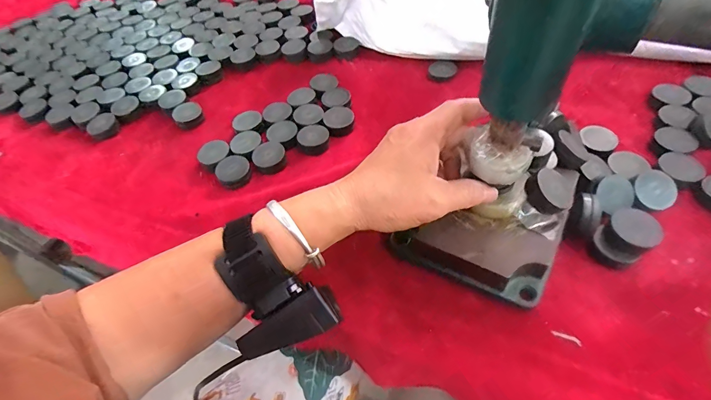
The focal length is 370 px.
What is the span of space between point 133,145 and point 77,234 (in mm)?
132

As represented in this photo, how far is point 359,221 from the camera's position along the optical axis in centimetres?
24.3

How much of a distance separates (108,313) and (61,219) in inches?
11.77

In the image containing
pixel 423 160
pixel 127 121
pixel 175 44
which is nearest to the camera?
pixel 423 160

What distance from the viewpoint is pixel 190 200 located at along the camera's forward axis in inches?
14.67

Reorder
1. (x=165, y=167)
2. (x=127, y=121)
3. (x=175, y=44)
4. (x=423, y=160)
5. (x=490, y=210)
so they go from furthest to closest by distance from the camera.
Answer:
(x=175, y=44)
(x=127, y=121)
(x=165, y=167)
(x=490, y=210)
(x=423, y=160)

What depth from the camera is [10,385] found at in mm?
176

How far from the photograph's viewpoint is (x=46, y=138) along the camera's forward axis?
450 millimetres

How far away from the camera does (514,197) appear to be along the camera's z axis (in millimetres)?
271

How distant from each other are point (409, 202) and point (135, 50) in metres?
0.517

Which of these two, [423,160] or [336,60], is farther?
[336,60]

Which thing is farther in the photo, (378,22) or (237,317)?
(378,22)

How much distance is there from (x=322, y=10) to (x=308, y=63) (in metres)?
0.064

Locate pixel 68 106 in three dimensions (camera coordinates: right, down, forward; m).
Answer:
(-0.369, -0.121, 0.474)

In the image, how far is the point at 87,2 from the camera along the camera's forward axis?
2.175 ft

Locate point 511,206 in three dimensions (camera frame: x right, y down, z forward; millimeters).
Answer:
(116, 5, 273)

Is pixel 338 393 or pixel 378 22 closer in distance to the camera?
pixel 338 393

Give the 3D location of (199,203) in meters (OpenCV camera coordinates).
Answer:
(-0.154, 0.003, 0.365)

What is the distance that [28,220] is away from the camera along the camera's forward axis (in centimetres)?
46.9

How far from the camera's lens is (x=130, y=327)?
21.8 centimetres

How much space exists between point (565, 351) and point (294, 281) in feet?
0.621

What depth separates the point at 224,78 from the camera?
471mm

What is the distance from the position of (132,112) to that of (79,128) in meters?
0.064
